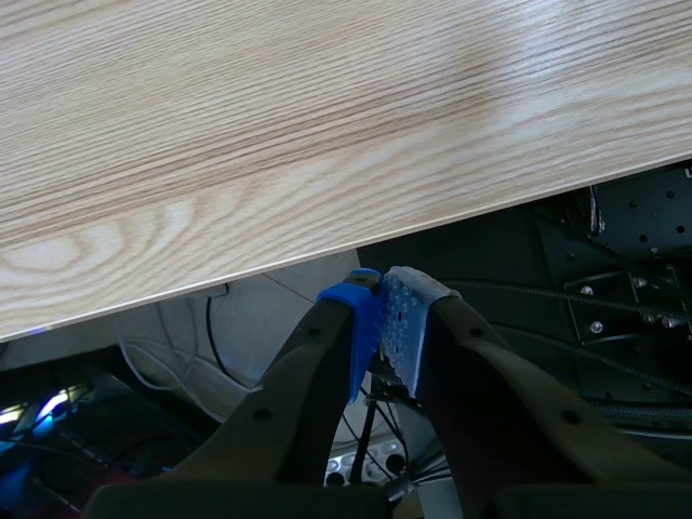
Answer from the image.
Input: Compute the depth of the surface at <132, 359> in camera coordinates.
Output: 902 mm
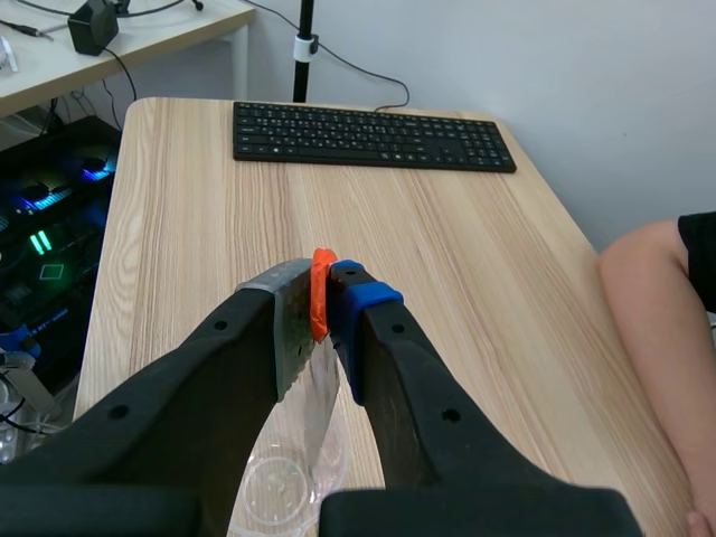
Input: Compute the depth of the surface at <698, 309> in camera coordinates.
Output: 445 mm
